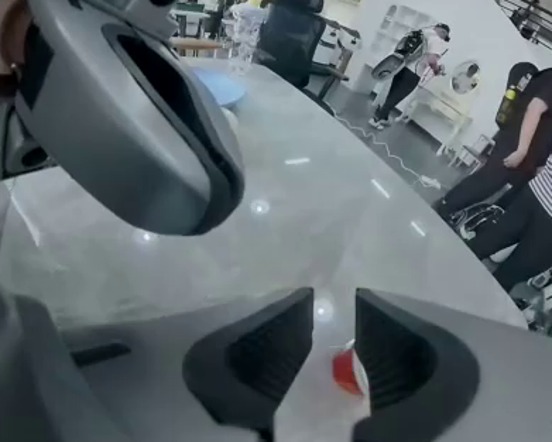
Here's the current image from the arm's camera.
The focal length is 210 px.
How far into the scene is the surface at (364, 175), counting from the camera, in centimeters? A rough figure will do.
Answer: Roughly 40 cm.
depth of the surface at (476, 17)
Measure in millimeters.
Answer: Roughly 1289 mm.
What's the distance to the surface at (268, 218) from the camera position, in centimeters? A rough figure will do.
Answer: Roughly 29 cm.
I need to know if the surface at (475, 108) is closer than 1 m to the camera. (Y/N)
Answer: N.
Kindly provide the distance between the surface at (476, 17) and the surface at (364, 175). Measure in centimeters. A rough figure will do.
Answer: Roughly 396 cm.
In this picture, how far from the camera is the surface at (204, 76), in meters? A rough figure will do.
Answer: Roughly 0.48 m.
